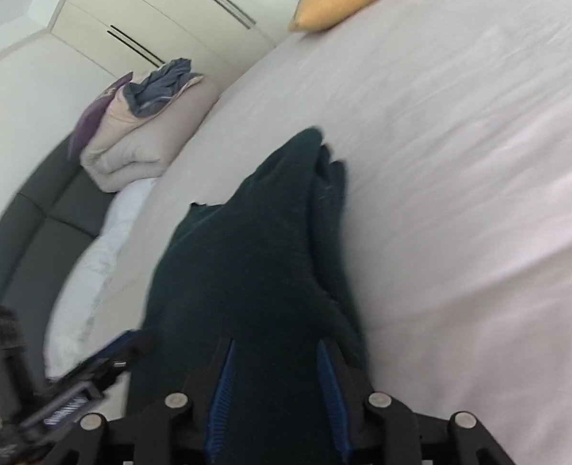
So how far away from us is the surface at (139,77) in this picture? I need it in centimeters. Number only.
109.8

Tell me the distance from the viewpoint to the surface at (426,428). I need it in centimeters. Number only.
6.0

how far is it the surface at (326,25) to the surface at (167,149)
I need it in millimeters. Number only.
815

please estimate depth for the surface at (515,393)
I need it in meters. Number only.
0.069

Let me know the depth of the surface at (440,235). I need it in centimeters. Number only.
13.0

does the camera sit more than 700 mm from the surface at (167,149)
Yes

